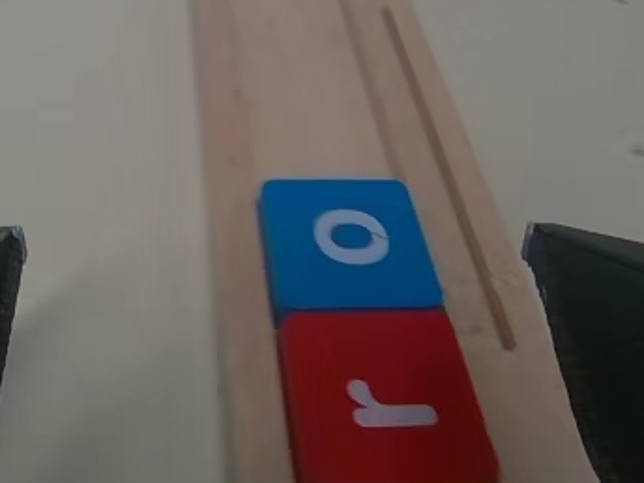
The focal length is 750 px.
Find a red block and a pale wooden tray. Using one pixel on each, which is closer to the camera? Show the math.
Red block: at (386, 422), depth ≈ 11.8 cm
Pale wooden tray: at (319, 77), depth ≈ 19.1 cm
Comparison: 11.8 < 19.1
Answer: red block
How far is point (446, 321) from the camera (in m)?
0.132
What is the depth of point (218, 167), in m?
0.167
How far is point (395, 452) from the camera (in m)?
0.115
